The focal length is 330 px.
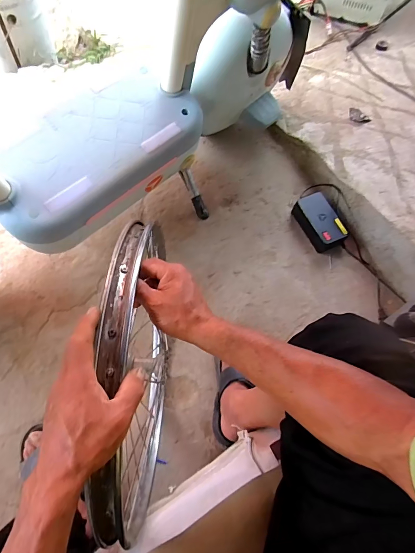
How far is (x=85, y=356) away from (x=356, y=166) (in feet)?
3.193

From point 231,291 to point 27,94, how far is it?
1.017 m

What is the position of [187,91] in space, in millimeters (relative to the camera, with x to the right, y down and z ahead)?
(-51, -446, 795)

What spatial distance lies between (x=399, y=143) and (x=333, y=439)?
1.022 m

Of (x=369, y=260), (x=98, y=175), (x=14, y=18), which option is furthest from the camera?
(x=14, y=18)

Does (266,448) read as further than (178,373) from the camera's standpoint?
No

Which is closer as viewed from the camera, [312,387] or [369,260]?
[312,387]

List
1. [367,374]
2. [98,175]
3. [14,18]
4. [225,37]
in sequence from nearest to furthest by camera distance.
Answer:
[367,374] < [98,175] < [225,37] < [14,18]

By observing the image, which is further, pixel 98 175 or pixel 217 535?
pixel 98 175

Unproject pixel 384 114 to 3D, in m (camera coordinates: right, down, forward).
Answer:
(0.594, -0.548, 1.151)

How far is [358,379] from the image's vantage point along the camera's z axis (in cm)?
34.1

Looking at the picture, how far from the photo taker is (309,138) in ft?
3.528

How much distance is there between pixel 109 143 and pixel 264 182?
544 mm

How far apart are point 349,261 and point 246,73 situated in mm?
585

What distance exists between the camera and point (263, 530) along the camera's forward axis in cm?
44.3

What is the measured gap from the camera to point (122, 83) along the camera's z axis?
2.489 ft

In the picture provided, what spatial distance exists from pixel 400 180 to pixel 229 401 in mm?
793

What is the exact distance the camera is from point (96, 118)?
71.6cm

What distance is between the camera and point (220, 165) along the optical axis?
3.601 ft

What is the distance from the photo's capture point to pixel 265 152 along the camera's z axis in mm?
1123

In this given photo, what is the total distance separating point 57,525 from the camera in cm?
26.8

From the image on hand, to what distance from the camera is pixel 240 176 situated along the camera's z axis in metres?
1.098

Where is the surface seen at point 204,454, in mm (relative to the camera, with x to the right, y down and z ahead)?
(-8, 416, 768)
